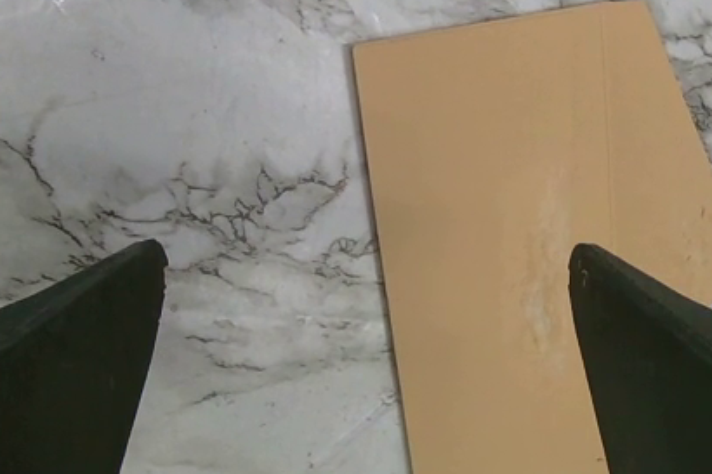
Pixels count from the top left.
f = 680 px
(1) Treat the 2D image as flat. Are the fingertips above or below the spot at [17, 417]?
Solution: above
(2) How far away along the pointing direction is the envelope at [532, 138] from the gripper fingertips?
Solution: 0.098 m
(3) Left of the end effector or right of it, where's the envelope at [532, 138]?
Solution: right
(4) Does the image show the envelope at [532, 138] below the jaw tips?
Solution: no
